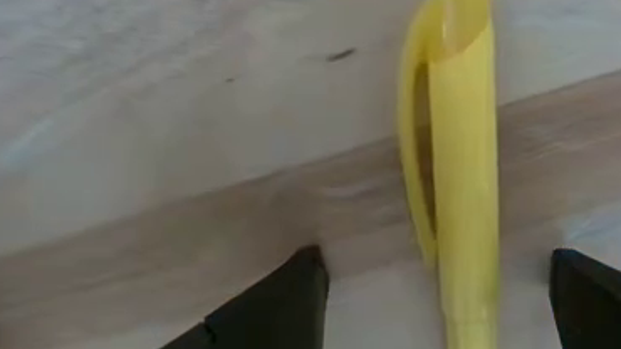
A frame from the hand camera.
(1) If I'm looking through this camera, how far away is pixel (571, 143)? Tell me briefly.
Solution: Pixel (571, 143) has a depth from the camera of 4.1 inches.
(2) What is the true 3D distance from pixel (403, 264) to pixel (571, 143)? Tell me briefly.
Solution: The Euclidean distance from pixel (403, 264) to pixel (571, 143) measures 1.7 inches.
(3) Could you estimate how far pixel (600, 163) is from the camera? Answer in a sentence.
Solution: Seen from the camera, pixel (600, 163) lies at a depth of 4.1 inches.
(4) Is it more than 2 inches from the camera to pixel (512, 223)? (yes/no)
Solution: yes
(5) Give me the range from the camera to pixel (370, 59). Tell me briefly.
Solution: The photo places pixel (370, 59) at a depth of 4.0 inches.
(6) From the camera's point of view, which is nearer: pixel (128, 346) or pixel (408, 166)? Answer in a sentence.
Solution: Looking at pixel (128, 346) and pixel (408, 166), the camera sits closer to pixel (408, 166).
